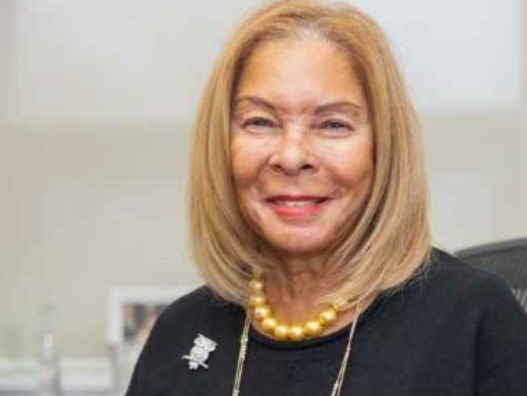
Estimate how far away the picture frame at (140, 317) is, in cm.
309.8
